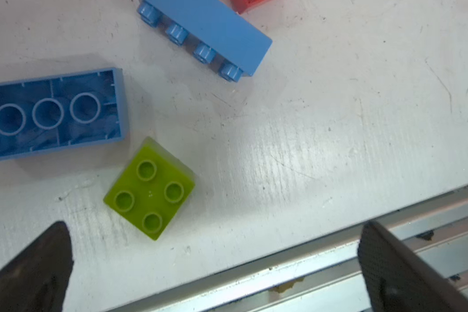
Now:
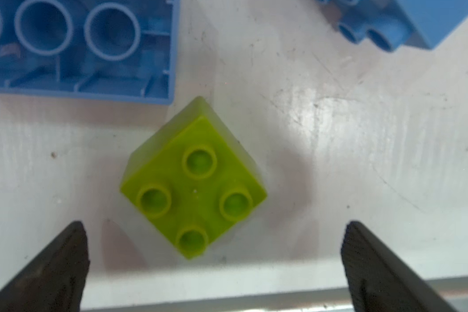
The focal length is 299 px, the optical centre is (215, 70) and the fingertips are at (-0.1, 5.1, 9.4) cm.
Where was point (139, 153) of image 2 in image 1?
[114, 179]
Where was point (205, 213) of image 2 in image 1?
[157, 202]
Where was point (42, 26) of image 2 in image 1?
[46, 114]
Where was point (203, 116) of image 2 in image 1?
[147, 145]
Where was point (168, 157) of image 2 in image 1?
[128, 173]
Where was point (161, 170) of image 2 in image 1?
[125, 182]
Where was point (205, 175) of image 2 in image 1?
[151, 177]
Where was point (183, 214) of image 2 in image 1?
[143, 206]
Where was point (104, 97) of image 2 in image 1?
[85, 144]
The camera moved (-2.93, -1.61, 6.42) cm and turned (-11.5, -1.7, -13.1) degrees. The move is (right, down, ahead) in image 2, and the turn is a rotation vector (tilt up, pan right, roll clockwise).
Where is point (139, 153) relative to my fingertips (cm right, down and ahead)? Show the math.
In image 1: (114, 179)
Lens distortion: small, but non-square pixels can throw off triangulation
Estimated depth ≈ 9.6 cm
Right of the camera ≈ -2.4 cm
Down from the camera ≈ 2.5 cm
From the fingertips = (right, down, depth) - fingertips = (-2.4, 2.5, 9.6) - (-0.1, 5.1, 9.4) = (-2.3, -2.6, 0.2) cm
Between the fingers? no
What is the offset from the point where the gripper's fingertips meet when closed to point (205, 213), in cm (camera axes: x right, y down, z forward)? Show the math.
In image 1: (157, 202)
Lens distortion: small
Without the rotation = (157, 202) rotated by (11.5, 1.7, 13.1) degrees = (149, 121)
Parallax in y = 121 - 213 = -92 px
Pixels from centre = 121 - 70 = 51 px
Depth = (focal length × move down - pixels from centre × move ahead) / parallax = (299 × (-1.61) - 51 × 6.42) / (-92) = (-481.39 - 327.42) / (-92) = -808.81 / (-92) = 8.8 cm
Right of the camera ≈ -0.3 cm
Down from the camera ≈ 3.9 cm
From the fingertips = (right, down, depth) - fingertips = (-0.3, 3.9, 8.8) - (-0.1, 5.1, 9.4) = (-0.2, -1.2, -0.6) cm
Between the fingers? maybe
